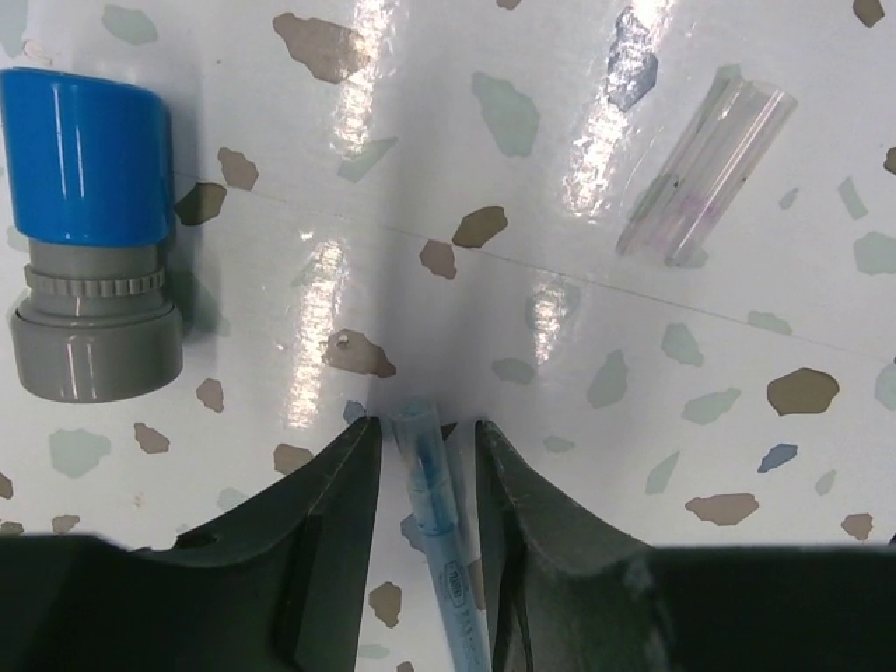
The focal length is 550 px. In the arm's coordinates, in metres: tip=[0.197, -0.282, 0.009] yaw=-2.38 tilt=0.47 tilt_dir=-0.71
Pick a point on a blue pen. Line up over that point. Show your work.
Blue pen: pixel (415, 426)
Where the gripper would land: (426, 430)
Gap right in the picture ≈ -0.004 m
Gap up in the picture ≈ 0.002 m
Picture right, in the arm's axes = (cos(yaw), sin(yaw)) = (cos(-2.38), sin(-2.38)) = (-0.724, -0.690)
Picture up, in the arm's axes = (-sin(yaw), cos(yaw)) = (0.690, -0.724)
Move = gap right × picture right + gap up × picture up = -0.004 × (-0.724, -0.690) + 0.002 × (0.690, -0.724) = (0.004, 0.001) m
New position = tip + move = (0.197, -0.282) + (0.004, 0.001) = (0.201, -0.281) m
Length of the move = √(0.004² + 0.001²) = 0.004 m
Lined up to begin with (within 0.02 m)? 0.004 < 0.02, so yes
